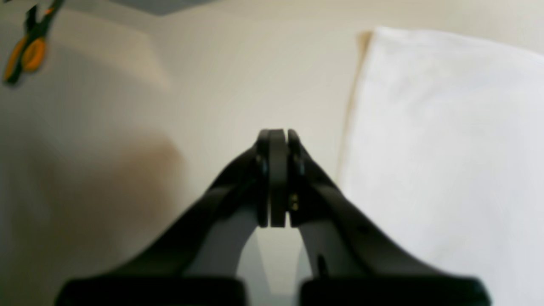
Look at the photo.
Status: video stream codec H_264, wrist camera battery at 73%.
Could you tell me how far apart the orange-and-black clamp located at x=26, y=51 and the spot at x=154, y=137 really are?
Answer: The straight-line distance between the orange-and-black clamp located at x=26, y=51 and the spot at x=154, y=137 is 26.9 cm.
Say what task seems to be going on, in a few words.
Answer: Possibly handling or folding cloth
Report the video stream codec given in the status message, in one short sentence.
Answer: The video stream codec is H_264.
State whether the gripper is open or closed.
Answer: Closed
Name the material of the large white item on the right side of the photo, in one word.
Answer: Cloth
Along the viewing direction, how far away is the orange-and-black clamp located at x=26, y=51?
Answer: In this image, the depth of the orange-and-black clamp located at x=26, y=51 is roughly 32.6 cm.
